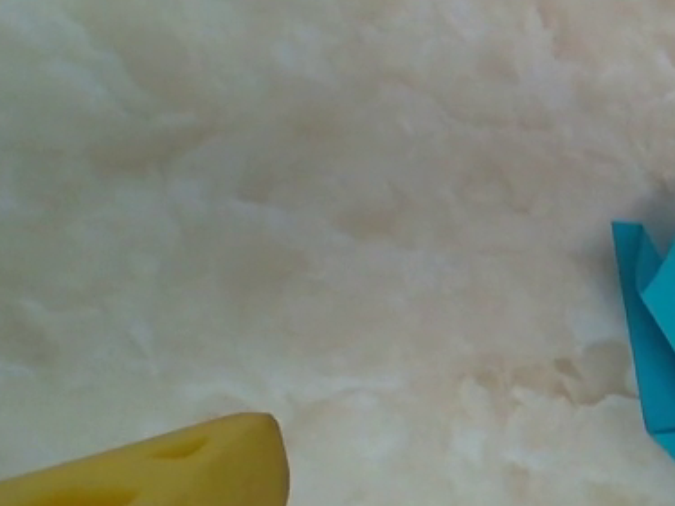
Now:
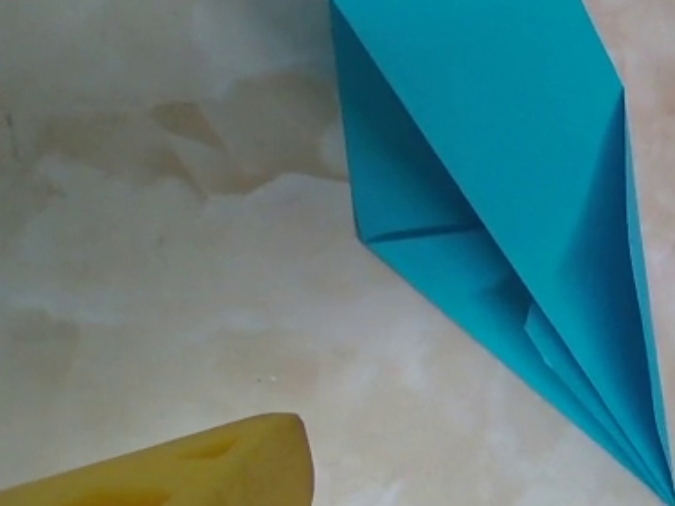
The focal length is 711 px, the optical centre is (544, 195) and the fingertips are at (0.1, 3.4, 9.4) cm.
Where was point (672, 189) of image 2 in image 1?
out of view
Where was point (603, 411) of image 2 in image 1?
out of view
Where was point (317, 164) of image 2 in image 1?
[623, 389]
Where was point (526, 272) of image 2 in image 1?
out of view
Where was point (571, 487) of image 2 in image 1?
out of view
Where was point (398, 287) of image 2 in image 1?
[669, 461]
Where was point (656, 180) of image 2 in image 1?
out of view
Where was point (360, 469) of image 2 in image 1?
out of view
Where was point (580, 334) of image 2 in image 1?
out of view
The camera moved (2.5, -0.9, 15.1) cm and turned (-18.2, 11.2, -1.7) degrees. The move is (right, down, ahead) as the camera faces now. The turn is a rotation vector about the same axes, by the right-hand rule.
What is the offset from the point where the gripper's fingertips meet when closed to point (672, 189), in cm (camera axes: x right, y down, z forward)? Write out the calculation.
In image 1: out of view, so can't triangulate
Estimated depth ≈ 24.9 cm
Right of the camera = (x − centre x) × depth / focal length = (672 − 544) × 24.9 / 711 = 4.5 cm
Down from the camera = (y − centre y) × depth / focal length = (189 − 195) × 24.9 / 711 = -0.2 cm
From the fingertips = (right, down, depth) − fingertips = (4.5, -0.2, 24.9) − (0.1, 3.4, 9.4) = (4.4, -3.6, 15.5) cm
Would closing now pinch that exact spot? no
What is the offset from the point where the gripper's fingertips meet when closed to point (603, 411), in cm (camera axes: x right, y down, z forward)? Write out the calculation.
In image 1: out of view, so can't triangulate
Estimated depth ≈ 20.1 cm
Right of the camera = (x − centre x) × depth / focal length = (603 − 544) × 20.1 / 711 = 1.7 cm
Down from the camera = (y − centre y) × depth / focal length = (411 − 195) × 20.1 / 711 = 6.1 cm
From the fingertips = (right, down, depth) − fingertips = (1.7, 6.1, 20.1) − (0.1, 3.4, 9.4) = (1.6, 2.7, 10.7) cm
Would closing now pinch that exact spot? no
